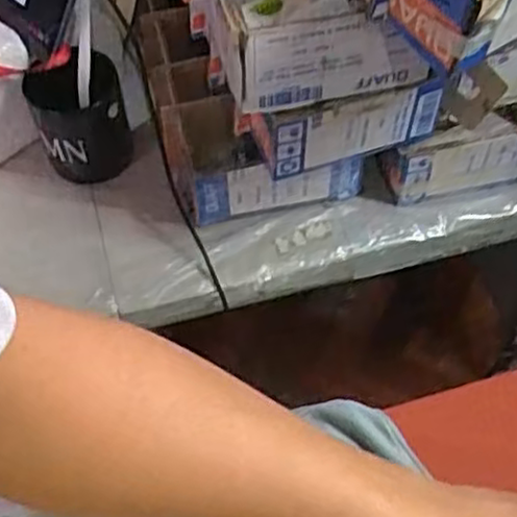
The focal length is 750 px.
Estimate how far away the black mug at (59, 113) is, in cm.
69.5
